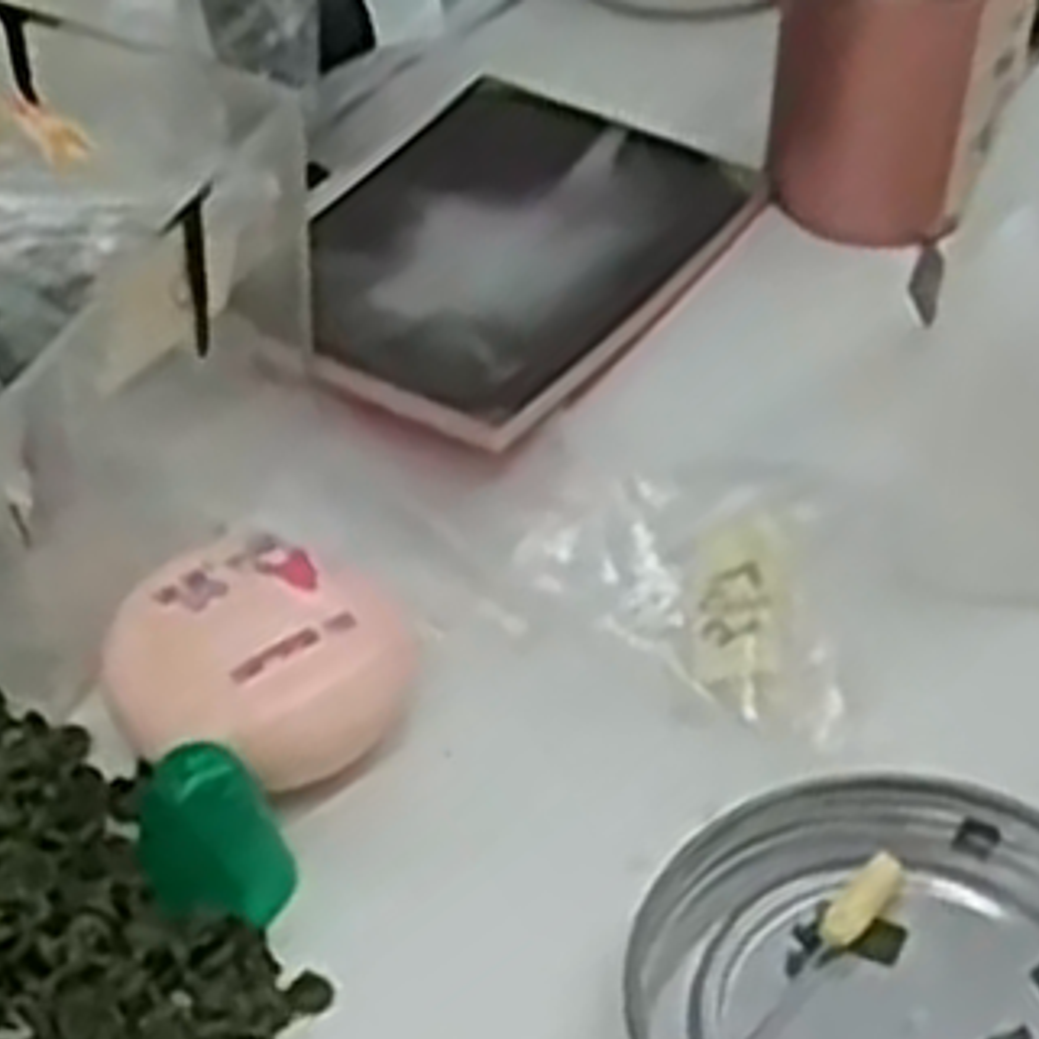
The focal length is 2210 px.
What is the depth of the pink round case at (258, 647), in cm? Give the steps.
Endpoints: (99, 663), (416, 663)
Physical span: about 5.1 cm
Span in pixels = 416 - 99 = 317 px
Distance from the camera = focal length * physical span / span in pixels = 2210 * 5.1 / 317 = 35.6 cm
